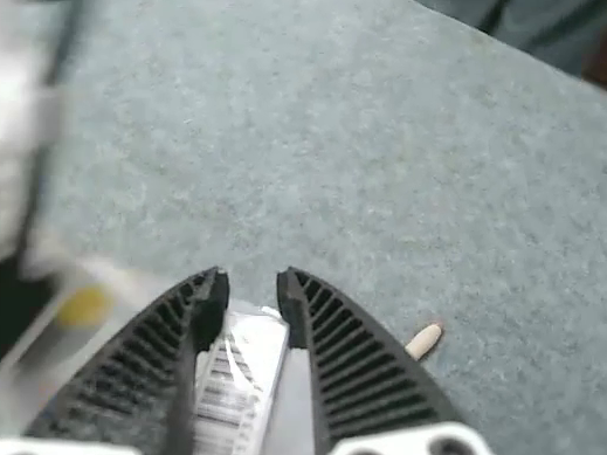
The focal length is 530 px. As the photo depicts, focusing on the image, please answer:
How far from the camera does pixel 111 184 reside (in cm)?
37.9

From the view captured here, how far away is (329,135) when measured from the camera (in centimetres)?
40.9

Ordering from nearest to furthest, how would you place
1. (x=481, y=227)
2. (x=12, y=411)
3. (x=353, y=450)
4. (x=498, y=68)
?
(x=353, y=450), (x=12, y=411), (x=481, y=227), (x=498, y=68)

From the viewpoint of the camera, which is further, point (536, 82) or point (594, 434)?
point (536, 82)

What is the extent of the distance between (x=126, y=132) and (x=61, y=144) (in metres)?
0.050

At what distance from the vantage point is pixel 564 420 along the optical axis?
1.012ft

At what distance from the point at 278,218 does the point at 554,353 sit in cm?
18.9

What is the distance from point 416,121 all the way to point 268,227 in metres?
0.151

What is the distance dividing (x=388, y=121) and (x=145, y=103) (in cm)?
19.5

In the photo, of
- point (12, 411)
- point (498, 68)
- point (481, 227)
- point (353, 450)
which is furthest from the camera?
point (498, 68)

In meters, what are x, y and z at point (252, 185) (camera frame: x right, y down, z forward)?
(-0.037, -0.031, 0.382)

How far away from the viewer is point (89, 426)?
82 mm

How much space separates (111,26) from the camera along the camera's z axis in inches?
18.45

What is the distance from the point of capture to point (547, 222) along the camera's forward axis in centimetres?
37.5

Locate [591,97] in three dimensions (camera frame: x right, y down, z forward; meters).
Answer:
(0.230, -0.104, 0.436)

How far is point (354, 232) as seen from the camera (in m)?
0.366

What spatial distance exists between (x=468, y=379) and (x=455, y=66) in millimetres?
262

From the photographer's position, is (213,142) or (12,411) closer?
(12,411)

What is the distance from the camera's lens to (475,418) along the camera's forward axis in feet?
1.008

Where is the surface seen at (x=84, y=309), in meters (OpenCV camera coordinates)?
(-0.137, 0.051, 0.329)

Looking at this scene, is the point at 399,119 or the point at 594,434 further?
the point at 399,119

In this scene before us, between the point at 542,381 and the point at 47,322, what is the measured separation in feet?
0.975

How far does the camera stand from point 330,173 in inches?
15.36
